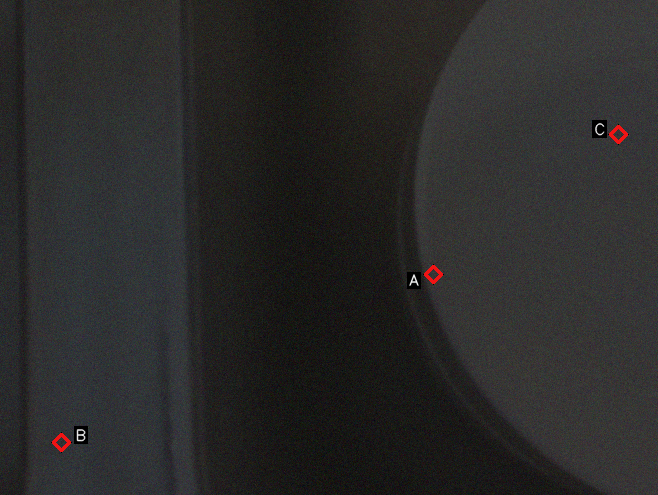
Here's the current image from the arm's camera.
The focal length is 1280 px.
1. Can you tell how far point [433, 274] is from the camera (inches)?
Approx. 12.9 inches
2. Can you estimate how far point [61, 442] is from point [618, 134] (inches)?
Approx. 7.3 inches
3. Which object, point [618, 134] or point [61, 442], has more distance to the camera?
Point [618, 134]
